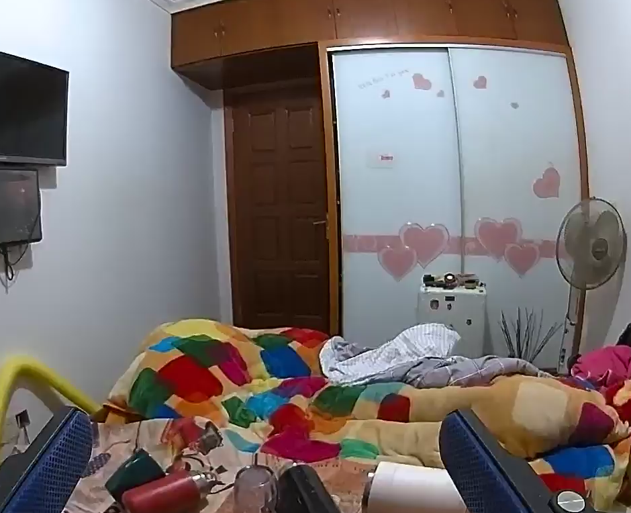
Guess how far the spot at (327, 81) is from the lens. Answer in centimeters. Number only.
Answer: 231.2
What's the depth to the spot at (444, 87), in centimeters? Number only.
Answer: 220.6
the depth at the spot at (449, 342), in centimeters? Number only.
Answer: 127.6
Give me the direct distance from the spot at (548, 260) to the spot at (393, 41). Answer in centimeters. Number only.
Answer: 153.9
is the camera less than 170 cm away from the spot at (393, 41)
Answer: no
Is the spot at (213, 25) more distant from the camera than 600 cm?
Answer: no
